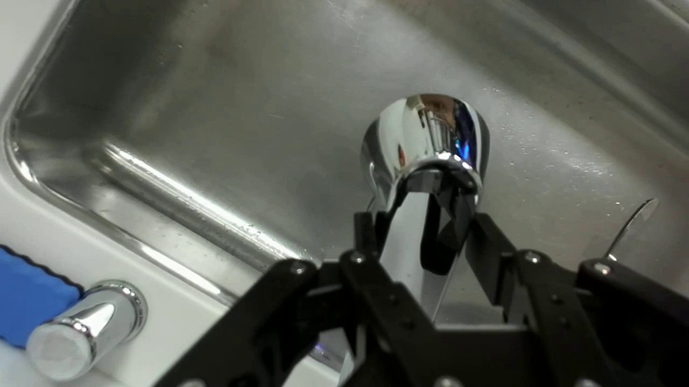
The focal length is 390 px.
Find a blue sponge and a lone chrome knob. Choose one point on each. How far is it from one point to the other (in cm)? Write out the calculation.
Blue sponge: at (32, 296), depth ≈ 30.0 cm
Lone chrome knob: at (86, 330), depth ≈ 26.6 cm
Offset in the image plane ≈ 6.5 cm
Depth offset = 30.0 - 26.6 = 3.4 cm
Distance = √(offset in the image plane² + depth offset²) = √(6.5² + 3.4²) = 7.3 cm
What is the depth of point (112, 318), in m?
0.29
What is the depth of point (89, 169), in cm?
40.2
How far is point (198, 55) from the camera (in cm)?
45.3
